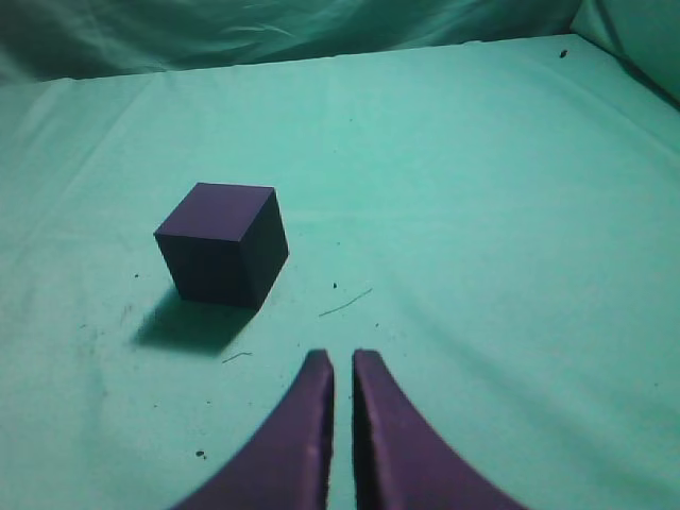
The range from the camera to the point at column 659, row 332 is 27 centimeters.
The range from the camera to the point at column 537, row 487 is 22 centimeters.
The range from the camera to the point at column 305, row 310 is 31 centimeters.
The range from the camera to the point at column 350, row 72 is 60 centimeters.
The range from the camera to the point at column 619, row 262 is 31 centimeters.
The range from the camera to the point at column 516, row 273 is 31 centimeters.
